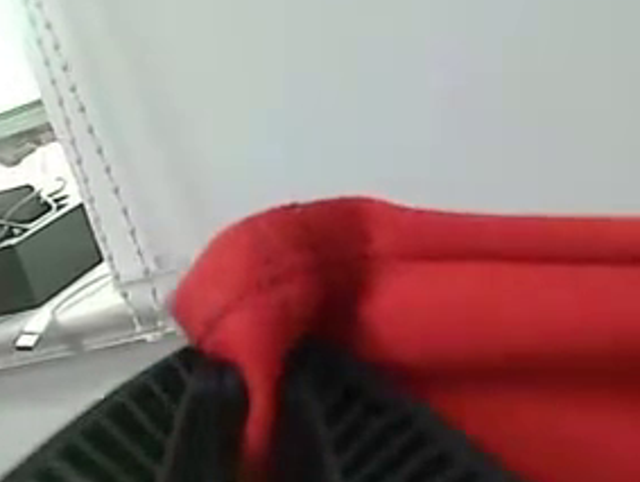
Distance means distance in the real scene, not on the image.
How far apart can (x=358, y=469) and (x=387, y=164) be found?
0.483 metres

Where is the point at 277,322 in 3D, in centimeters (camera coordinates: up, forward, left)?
(-1.0, 13.0, 0.5)

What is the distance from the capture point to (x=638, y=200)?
548 mm

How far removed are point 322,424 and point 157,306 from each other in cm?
56.4

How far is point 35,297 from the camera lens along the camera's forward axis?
80.4 centimetres

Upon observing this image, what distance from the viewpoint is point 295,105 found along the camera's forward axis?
1.944 feet

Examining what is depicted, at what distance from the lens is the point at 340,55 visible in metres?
0.576

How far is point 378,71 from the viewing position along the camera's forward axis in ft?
1.872

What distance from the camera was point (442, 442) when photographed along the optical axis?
0.110 m

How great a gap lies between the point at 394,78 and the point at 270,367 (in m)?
0.455

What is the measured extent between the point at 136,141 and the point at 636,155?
0.300m

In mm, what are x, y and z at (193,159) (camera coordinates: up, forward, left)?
(50, 627, 78)

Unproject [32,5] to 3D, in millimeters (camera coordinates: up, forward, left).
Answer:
(148, 635, 181)

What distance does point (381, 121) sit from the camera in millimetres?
577

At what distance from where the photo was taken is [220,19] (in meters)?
0.594

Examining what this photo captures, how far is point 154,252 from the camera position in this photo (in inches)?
25.90
